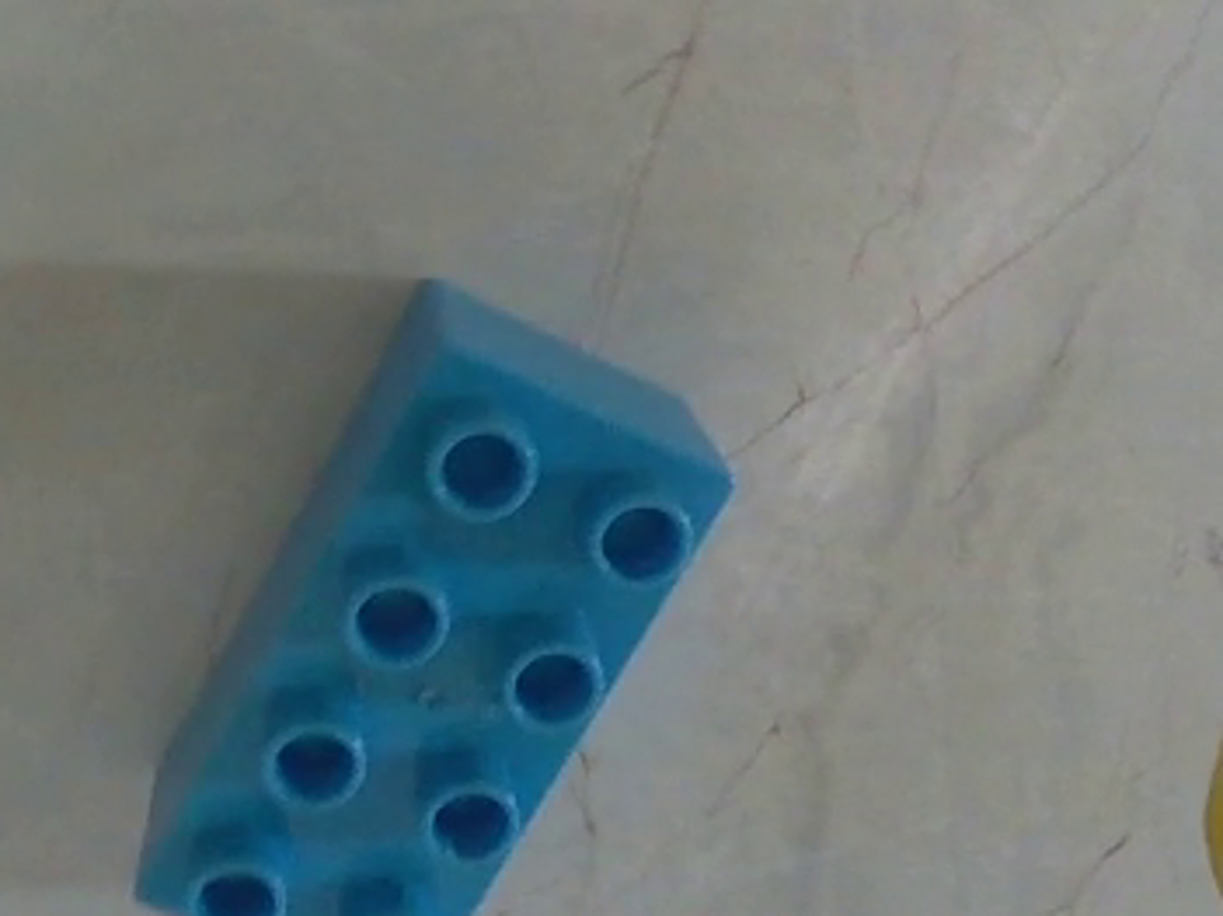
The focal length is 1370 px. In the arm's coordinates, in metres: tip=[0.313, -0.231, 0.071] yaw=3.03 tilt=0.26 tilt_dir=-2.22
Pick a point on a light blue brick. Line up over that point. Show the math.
Light blue brick: pixel (440, 635)
Spot straight below the gripper: (509, 565)
Error right in the image ≈ -0.007 m
Error up in the image ≈ -0.005 m
Image right, in the arm's axes = (cos(yaw), sin(yaw)) = (cos(3.03), sin(3.03)) = (-0.994, 0.111)
Image up, in the arm's axes = (-sin(yaw), cos(yaw)) = (-0.111, -0.994)
Move = error right * image right + error up * image up = -0.007 * (-0.994, 0.111) + (-0.005) * (-0.111, -0.994) = (0.008, 0.004) m
Goal = tip + move = (0.313, -0.231) + (0.008, 0.004) = (0.321, -0.227) m
Length of the move = sqrt(0.008^2 + 0.004^2) = 0.009 m
Already lined up (within 0.02 m)? 0.009 < 0.02, so yes
